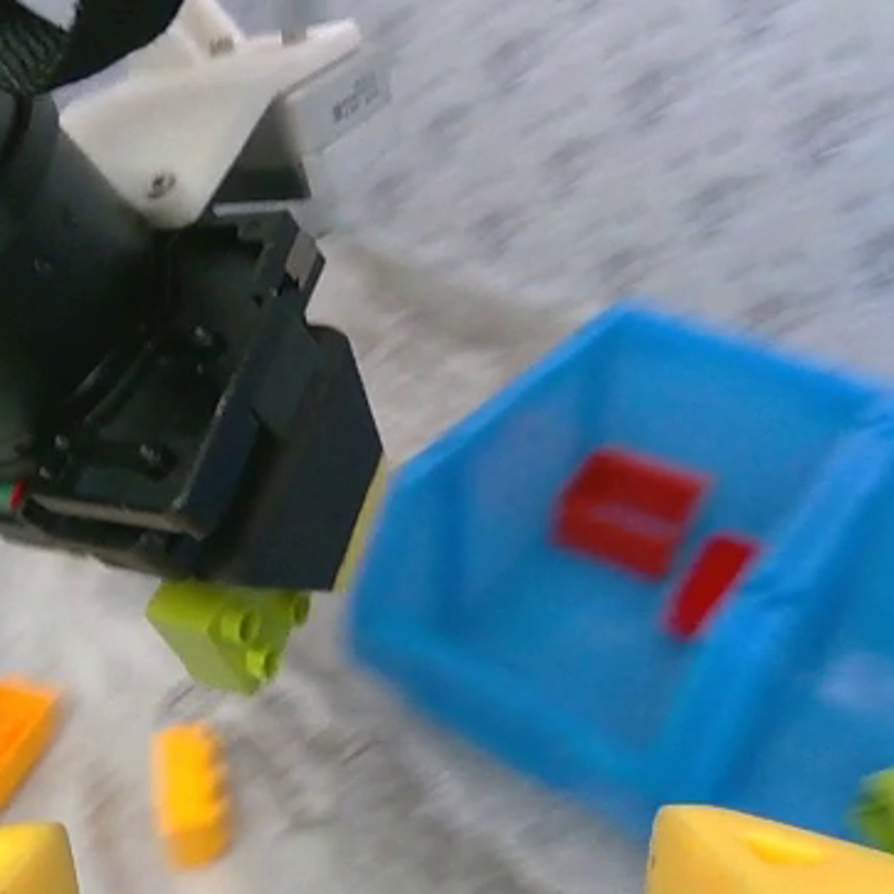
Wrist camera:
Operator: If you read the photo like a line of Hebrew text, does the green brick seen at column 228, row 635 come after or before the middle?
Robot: After.
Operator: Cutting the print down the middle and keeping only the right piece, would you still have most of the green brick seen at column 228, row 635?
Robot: No.
